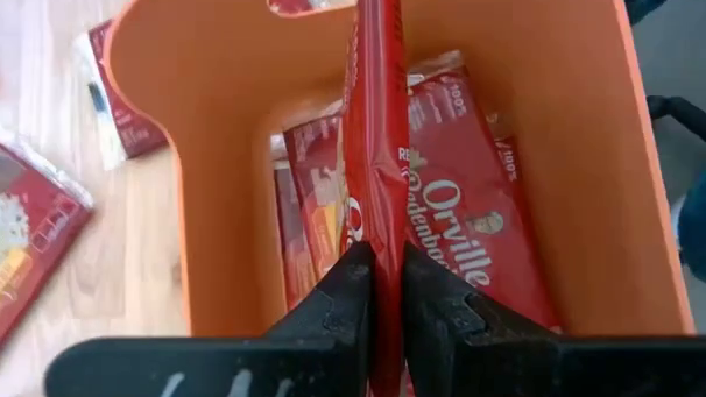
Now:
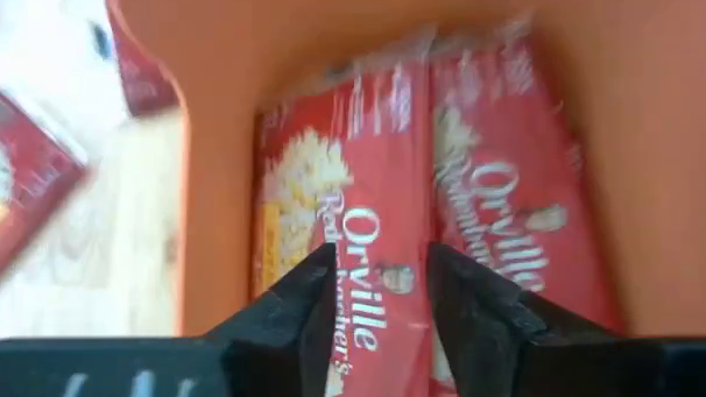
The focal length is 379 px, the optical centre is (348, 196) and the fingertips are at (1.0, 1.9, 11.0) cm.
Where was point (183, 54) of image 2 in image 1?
[169, 108]
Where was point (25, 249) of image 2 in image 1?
[44, 290]
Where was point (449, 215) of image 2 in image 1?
[411, 226]
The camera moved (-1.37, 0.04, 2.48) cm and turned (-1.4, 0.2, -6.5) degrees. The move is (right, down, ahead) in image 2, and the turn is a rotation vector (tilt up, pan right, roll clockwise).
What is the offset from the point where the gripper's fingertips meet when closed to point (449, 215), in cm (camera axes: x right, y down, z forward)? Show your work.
Match in image 1: (411, 226)
Lens distortion: small
Without the rotation = (411, 226) rotated by (1.4, -0.2, 6.5) degrees = (406, 224)
Disparity in x = 406 - 449 = -43 px
Pixels from centre = 406 - 348 = 58 px
Depth = (focal length × move right - pixels from centre × move ahead) / disparity = (379 × (-1.37) - 58 × 2.48) / (-43) = (-519.23 - 143.84) / (-43) = -663.07 / (-43) = 15.4 cm
Right of the camera = (x - centre x) × depth / focal length = (449 - 348) × 15.4 / 379 = 4.1 cm
Down from the camera = (y - centre y) × depth / focal length = (215 - 196) × 15.4 / 379 = 0.8 cm
Offset = (right, down, depth) - fingertips = (4.1, 0.8, 15.4) - (1.0, 1.9, 11.0) = (3.1, -1.1, 4.4) cm
Is that point where the fingertips would close? no
